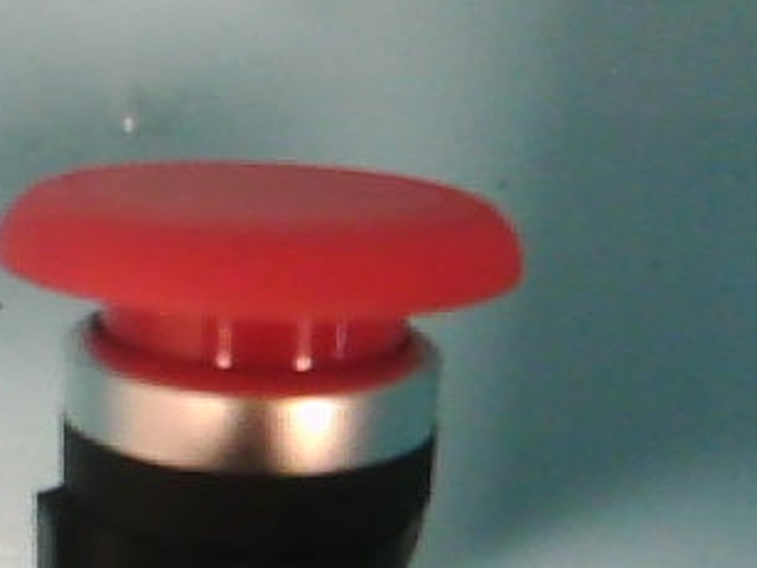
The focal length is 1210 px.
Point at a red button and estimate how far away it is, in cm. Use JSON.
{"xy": [229, 266], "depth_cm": 7.9}
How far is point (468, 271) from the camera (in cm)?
8.5
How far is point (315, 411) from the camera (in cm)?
8.2
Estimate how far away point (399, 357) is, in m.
0.088
